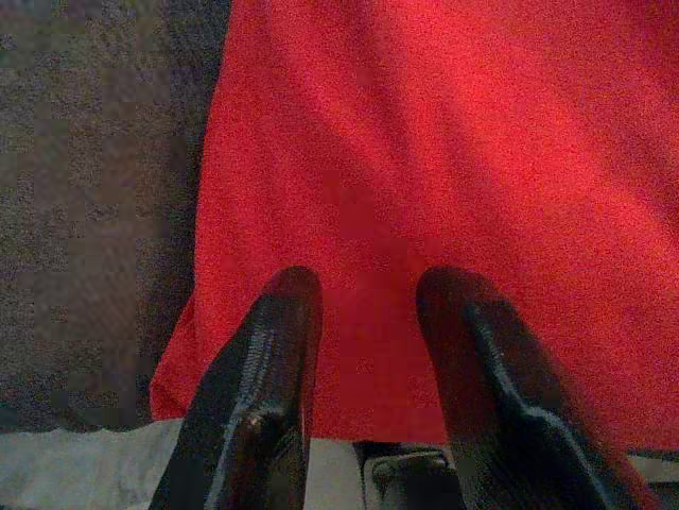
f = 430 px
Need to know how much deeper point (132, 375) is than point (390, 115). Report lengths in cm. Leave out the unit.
5.1
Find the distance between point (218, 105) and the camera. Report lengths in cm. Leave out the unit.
13.2
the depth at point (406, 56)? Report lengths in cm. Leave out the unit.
10.3
